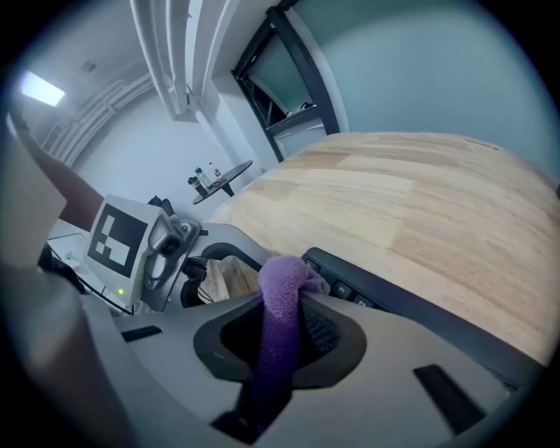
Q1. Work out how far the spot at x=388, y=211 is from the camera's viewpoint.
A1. 15.4 cm

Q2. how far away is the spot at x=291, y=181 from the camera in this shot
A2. 35.9 cm

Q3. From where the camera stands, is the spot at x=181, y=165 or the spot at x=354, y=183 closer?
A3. the spot at x=354, y=183

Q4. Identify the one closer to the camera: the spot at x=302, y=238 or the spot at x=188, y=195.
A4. the spot at x=302, y=238

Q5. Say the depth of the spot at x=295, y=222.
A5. 22.6 cm

